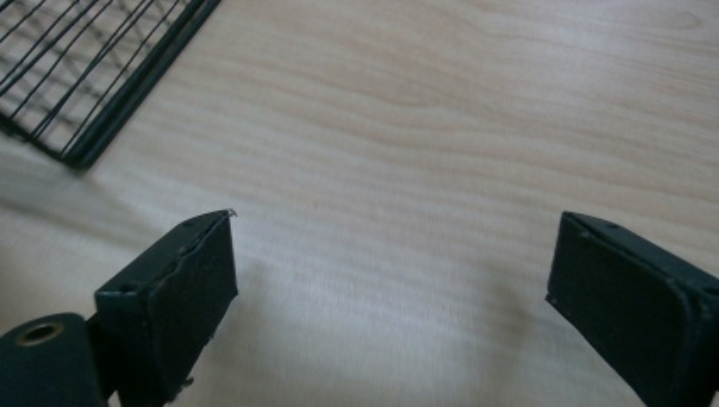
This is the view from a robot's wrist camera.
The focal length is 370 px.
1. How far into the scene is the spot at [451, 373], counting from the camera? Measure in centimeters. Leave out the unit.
10.0
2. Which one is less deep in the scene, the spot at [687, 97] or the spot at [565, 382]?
spot at [565, 382]
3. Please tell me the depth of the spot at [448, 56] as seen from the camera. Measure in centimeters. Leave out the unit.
15.0
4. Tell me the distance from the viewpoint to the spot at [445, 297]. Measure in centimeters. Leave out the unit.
10.9
